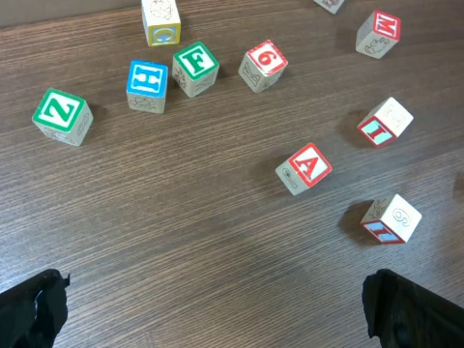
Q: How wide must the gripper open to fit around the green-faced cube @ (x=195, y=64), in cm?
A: 3.9
